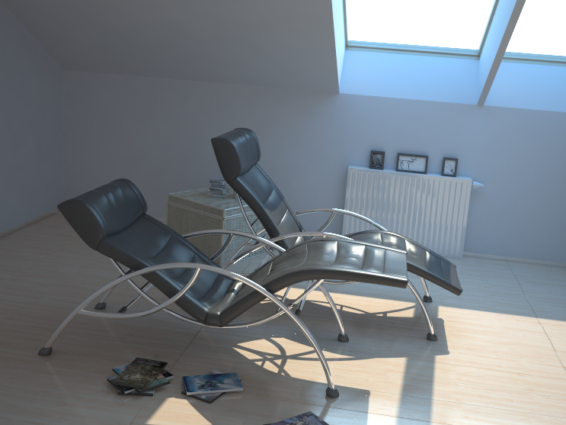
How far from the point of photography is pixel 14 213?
21.1ft

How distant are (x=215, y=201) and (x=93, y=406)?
9.02 ft

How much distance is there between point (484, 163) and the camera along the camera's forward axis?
6512 millimetres

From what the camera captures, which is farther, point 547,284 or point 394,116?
point 394,116

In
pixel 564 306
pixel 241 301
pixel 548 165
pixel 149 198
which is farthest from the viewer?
pixel 149 198

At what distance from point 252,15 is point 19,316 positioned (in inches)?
113

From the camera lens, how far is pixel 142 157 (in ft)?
23.3

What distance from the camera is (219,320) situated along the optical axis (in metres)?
3.89

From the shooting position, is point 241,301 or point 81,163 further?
point 81,163

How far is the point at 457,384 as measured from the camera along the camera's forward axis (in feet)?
13.3

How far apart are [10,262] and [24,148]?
136cm

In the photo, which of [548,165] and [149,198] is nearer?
[548,165]

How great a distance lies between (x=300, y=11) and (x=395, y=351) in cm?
267

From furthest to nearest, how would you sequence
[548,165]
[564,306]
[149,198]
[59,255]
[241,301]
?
[149,198] > [548,165] > [59,255] > [564,306] > [241,301]

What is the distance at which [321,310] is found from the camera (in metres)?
5.07

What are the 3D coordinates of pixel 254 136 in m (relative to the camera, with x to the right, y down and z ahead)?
(-0.22, -0.59, 5.27)

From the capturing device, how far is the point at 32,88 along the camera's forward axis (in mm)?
6479

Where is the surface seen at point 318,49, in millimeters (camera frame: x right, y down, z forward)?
(304, -1413, 5796)

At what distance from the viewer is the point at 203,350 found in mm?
4269

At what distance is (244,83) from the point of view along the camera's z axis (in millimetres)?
6699

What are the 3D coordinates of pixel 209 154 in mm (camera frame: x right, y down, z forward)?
(-753, -598, 6957)

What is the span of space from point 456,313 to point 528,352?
72 centimetres

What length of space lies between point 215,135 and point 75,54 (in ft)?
5.14
